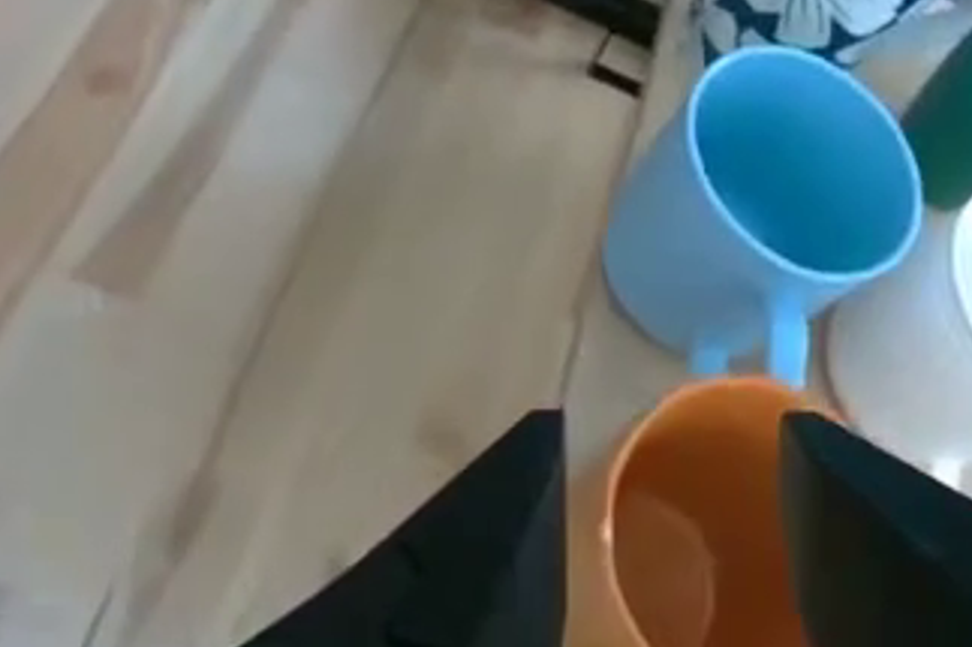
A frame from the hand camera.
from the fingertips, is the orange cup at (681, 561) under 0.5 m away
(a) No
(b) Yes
b
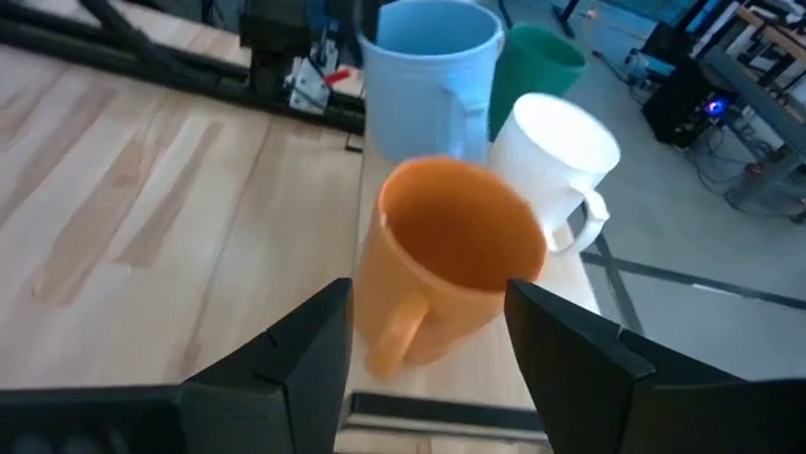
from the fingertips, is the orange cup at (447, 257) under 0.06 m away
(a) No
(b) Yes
a
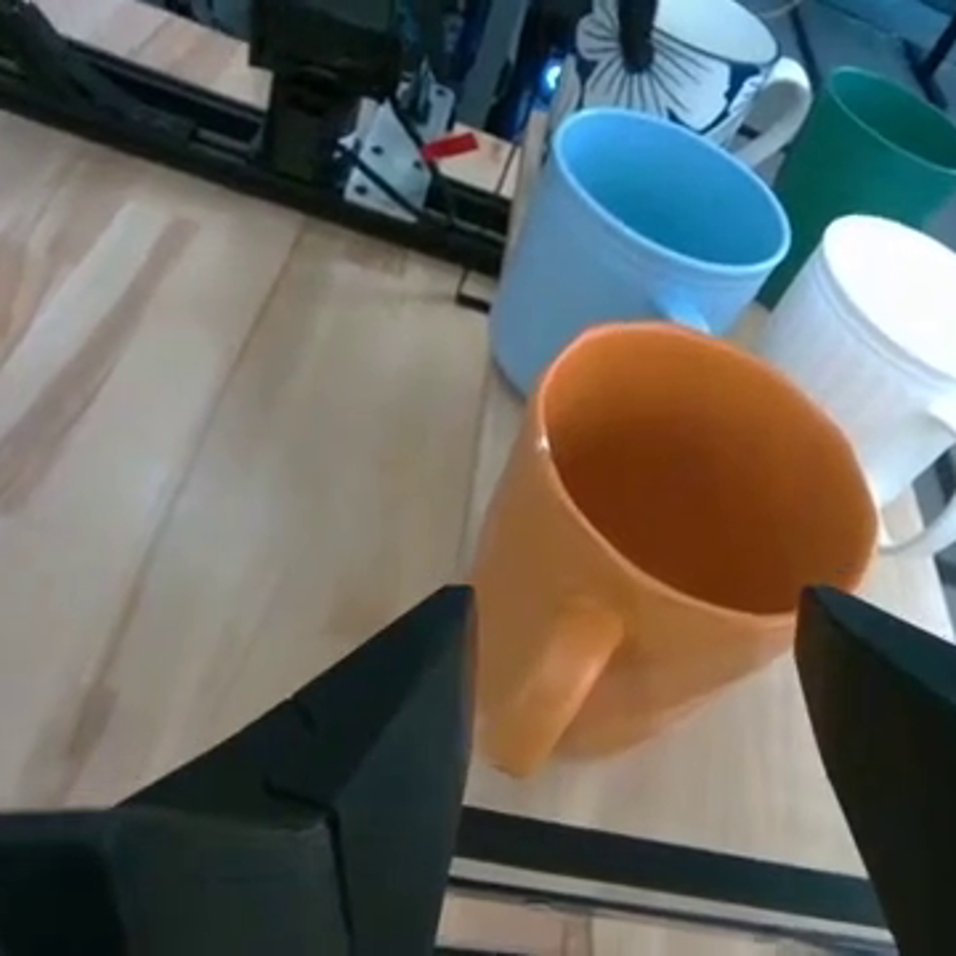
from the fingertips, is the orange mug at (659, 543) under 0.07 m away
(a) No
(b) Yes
a
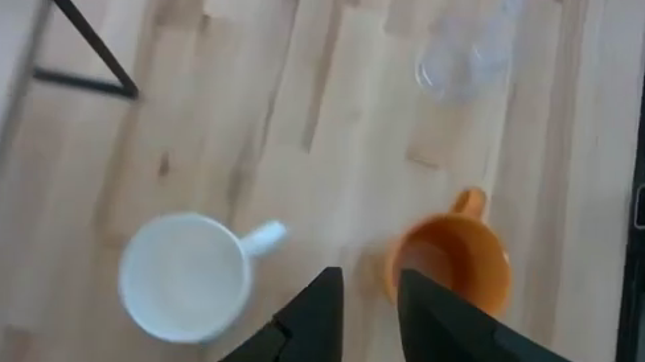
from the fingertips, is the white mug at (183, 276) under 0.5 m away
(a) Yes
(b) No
a
